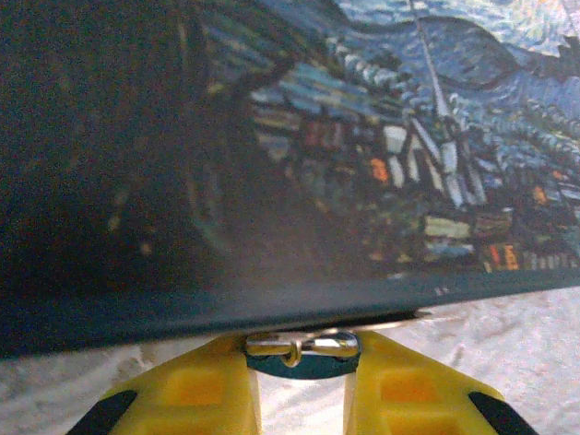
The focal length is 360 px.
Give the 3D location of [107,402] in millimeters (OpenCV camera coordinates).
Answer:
(-31, 31, 61)

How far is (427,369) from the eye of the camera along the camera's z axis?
70 mm

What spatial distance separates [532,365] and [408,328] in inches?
4.69

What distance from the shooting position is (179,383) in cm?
6.6

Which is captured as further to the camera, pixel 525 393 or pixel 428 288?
pixel 525 393

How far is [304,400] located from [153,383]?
3.64 inches

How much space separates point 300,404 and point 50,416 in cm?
8.3

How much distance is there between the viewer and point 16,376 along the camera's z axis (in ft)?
0.32

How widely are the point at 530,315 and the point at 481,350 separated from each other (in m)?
0.06

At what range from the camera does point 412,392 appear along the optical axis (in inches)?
2.60

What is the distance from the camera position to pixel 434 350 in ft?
0.60

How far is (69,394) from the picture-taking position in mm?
104

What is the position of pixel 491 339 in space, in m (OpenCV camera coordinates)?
(0.118, 0.072, 0.208)

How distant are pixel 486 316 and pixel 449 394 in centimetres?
17.2

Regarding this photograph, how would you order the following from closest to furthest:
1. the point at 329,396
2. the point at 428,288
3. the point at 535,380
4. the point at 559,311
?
the point at 329,396 < the point at 428,288 < the point at 535,380 < the point at 559,311

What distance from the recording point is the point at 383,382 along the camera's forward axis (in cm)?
6.9

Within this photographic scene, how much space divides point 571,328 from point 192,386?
0.977ft

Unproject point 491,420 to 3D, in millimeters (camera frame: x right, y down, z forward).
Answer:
(31, 31, 54)

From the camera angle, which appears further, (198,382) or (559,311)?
(559,311)

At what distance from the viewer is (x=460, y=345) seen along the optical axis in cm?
19.3

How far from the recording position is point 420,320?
17.9 centimetres

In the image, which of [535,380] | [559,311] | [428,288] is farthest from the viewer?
[559,311]

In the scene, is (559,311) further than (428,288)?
Yes
